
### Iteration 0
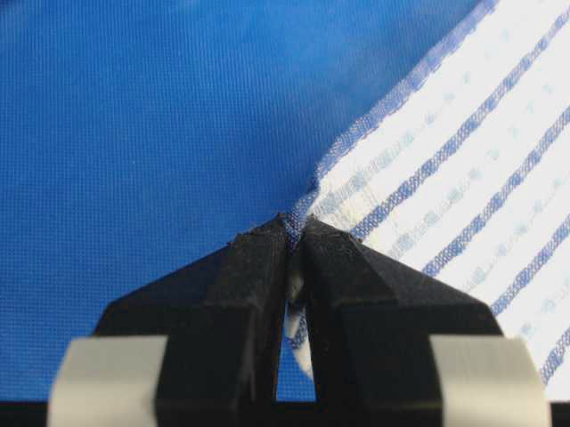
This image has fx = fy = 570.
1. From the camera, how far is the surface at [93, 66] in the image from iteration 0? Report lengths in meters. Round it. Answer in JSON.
{"answer_m": 0.21}

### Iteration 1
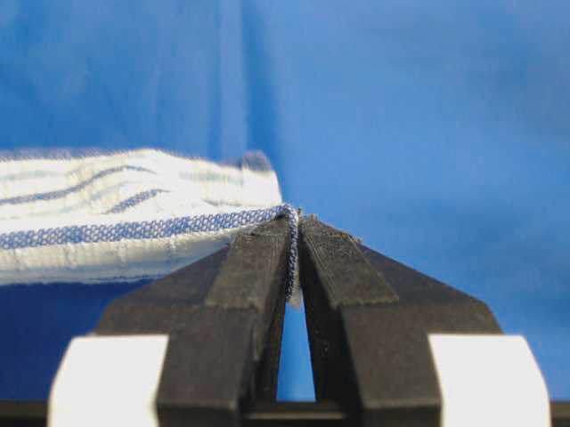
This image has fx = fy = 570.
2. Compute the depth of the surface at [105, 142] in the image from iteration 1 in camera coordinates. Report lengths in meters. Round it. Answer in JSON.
{"answer_m": 0.26}

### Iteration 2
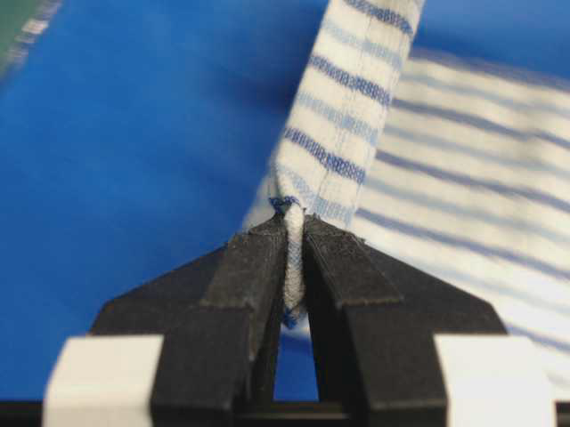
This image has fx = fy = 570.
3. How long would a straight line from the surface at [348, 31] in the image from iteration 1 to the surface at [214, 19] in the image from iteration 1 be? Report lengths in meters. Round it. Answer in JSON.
{"answer_m": 0.07}
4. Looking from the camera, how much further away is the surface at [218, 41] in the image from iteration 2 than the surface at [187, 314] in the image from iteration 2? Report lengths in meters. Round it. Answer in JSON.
{"answer_m": 0.18}
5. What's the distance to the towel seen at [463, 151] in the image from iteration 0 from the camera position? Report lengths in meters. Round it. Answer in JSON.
{"answer_m": 0.21}
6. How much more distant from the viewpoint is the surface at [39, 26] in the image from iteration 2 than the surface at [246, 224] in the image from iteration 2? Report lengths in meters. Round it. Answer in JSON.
{"answer_m": 0.05}
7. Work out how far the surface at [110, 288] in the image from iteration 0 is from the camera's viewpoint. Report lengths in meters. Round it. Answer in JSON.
{"answer_m": 0.19}
